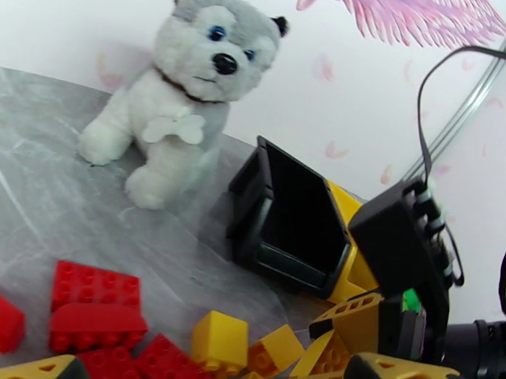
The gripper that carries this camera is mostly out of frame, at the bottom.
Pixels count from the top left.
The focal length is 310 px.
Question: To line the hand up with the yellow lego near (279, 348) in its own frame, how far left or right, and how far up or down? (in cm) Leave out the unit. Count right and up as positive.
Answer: (4.7, -10.5)

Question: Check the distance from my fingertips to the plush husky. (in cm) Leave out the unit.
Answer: 21.9

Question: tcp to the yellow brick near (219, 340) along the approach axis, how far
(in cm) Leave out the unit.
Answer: 8.5

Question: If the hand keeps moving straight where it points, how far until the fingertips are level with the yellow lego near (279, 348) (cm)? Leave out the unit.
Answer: 9.6

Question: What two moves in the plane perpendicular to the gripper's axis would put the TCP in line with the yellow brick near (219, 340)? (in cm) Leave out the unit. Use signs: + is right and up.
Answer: (-0.1, -8.0)

